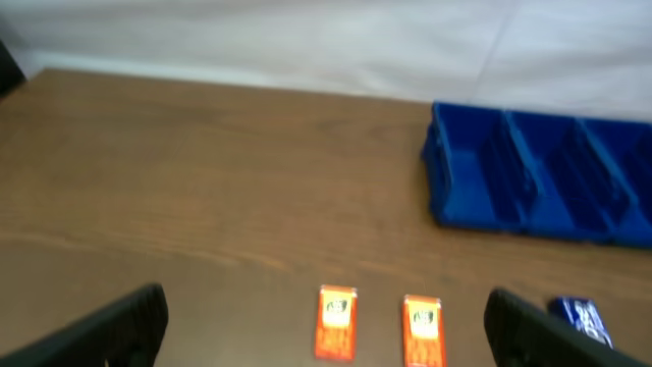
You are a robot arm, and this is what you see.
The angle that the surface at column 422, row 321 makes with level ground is 2 deg.
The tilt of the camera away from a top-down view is 42 deg.
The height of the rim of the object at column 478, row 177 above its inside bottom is 3.1 inches.
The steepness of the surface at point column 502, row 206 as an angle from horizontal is 88 deg.
